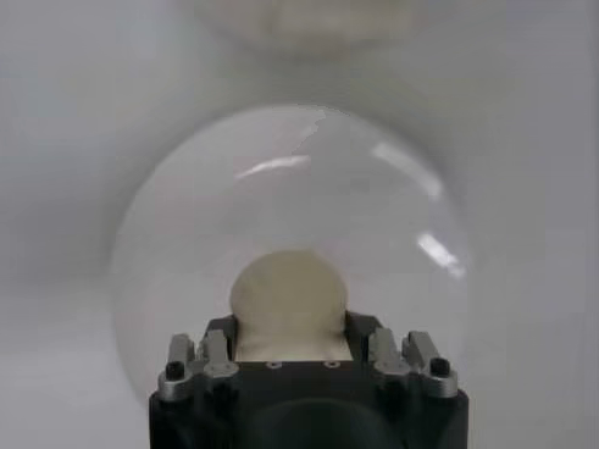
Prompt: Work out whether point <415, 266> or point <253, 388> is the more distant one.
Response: Point <415, 266>

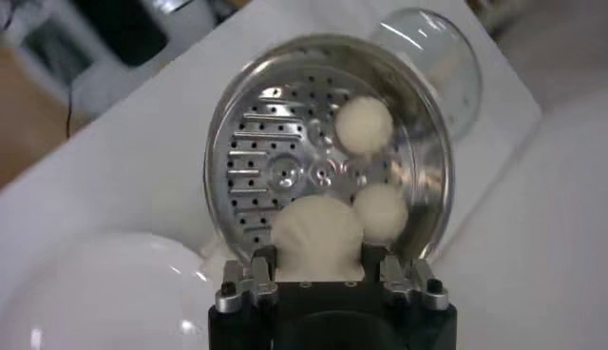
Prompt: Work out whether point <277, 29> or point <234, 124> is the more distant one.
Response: Point <277, 29>

